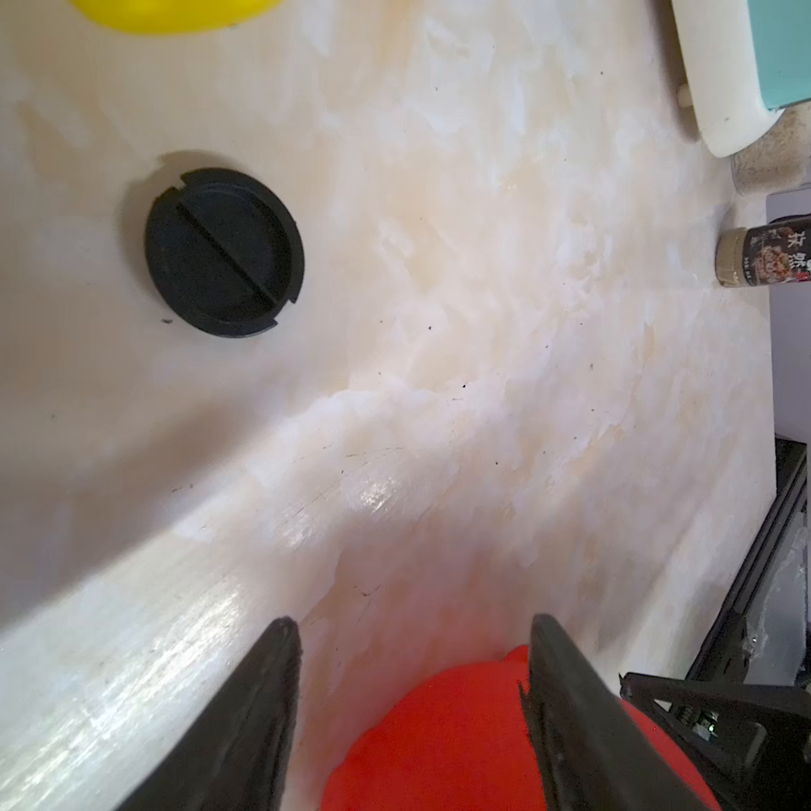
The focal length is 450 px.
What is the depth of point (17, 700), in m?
0.10
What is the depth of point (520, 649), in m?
0.21
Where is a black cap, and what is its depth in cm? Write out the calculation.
Pixel: (225, 251)
Endpoints: (167, 304), (282, 203)
Apparent size = sqrt((282 - 167)^2 + (304 - 203)^2) = 153 px
Actual size ≈ 3.7 cm
Distance = focal length * actual size / apparent size = 450 * 3.7 / 153 = 10.9 cm
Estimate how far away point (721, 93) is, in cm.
22.9
